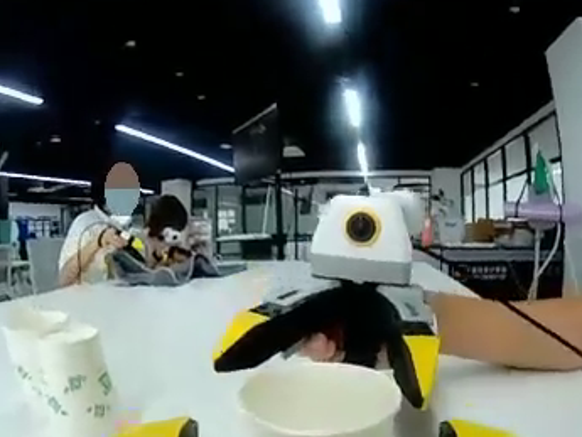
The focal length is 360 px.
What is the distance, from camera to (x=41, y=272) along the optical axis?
1.352m

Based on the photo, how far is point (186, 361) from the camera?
38.7 cm

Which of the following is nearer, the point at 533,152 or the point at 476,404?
the point at 476,404

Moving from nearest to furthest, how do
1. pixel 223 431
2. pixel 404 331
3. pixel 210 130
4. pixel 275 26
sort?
pixel 404 331 < pixel 223 431 < pixel 275 26 < pixel 210 130

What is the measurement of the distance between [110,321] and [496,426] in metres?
0.611

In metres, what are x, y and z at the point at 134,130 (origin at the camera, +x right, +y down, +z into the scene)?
(-2.402, -1.383, 5.004)

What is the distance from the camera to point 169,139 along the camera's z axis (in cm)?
551.6

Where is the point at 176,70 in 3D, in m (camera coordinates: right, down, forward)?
(-1.258, -1.624, 3.514)

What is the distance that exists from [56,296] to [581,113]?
3278 millimetres

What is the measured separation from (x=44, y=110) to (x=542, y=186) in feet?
18.487

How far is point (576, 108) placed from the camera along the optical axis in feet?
6.840

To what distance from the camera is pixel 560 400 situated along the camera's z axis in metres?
0.214

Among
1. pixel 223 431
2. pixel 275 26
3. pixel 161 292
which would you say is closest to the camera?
pixel 223 431

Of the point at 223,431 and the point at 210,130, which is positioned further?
the point at 210,130

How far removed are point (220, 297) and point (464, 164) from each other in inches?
239.59

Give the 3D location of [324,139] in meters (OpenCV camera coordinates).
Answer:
(0.516, -1.266, 5.589)

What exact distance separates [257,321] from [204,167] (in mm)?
5930

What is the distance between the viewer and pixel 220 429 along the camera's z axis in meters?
0.237

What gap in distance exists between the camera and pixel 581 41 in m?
1.805

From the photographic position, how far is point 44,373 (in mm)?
193

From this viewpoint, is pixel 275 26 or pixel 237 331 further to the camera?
pixel 275 26

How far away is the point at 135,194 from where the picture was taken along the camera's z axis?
1418 millimetres

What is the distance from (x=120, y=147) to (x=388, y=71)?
165.95 inches
